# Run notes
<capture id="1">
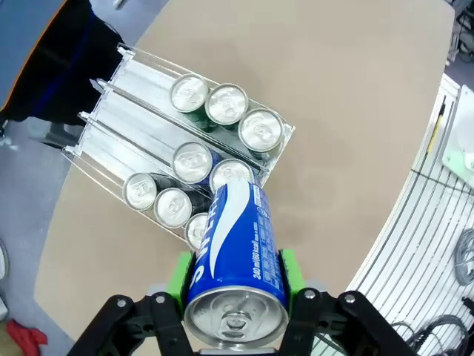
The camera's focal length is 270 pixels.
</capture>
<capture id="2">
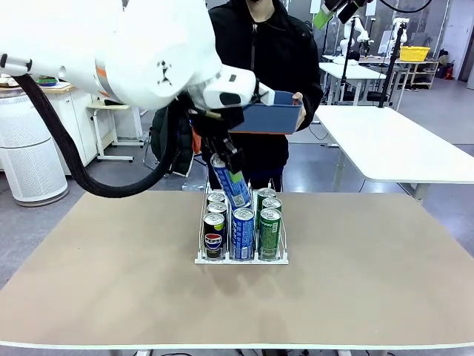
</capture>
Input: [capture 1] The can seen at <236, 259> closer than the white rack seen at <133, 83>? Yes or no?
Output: yes
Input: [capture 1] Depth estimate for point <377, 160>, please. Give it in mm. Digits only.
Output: 419
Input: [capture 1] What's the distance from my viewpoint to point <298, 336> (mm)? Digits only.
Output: 80
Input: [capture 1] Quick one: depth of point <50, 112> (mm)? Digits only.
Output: 591
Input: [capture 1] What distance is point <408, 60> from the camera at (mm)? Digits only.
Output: 413
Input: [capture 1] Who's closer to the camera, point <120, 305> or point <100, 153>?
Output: point <120, 305>
